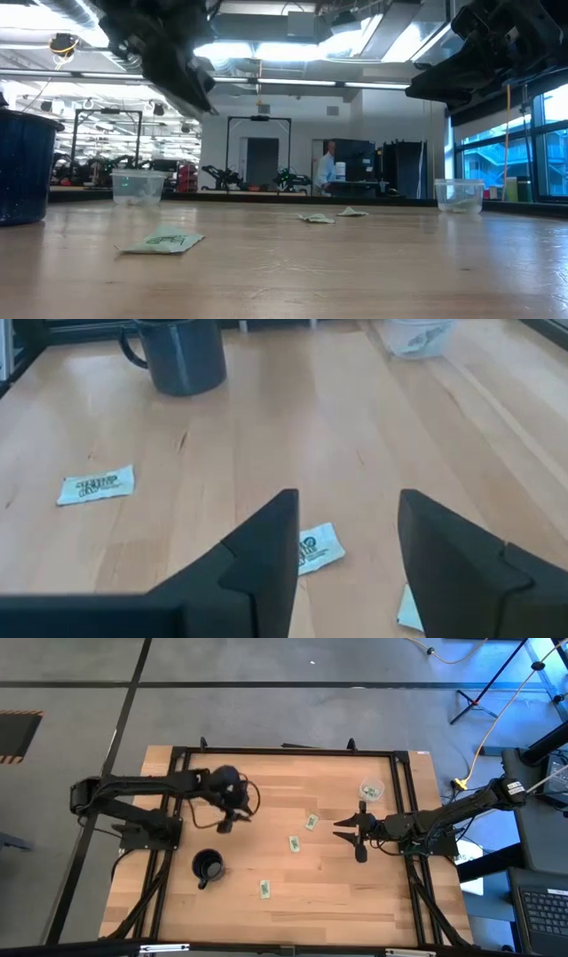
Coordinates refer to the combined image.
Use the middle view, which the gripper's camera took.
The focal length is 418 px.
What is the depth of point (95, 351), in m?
0.617
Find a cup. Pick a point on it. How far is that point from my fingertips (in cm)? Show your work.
Where the fingertips would meet: pixel (356, 516), depth ≈ 10.9 cm
Cup: pixel (420, 324), depth ≈ 52.2 cm
Forward = object depth - fingertip depth = 52.2 - 10.9 = 41.3 cm
Right of the fingertips ≈ 12.1 cm
Down from the fingertips ≈ -17.0 cm
Total distance = √(forward² + right² + down²) = √(41.3² + 12.1² + (-17.0)²) = 46.3 cm
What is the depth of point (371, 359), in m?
0.551
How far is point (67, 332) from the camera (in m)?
0.641
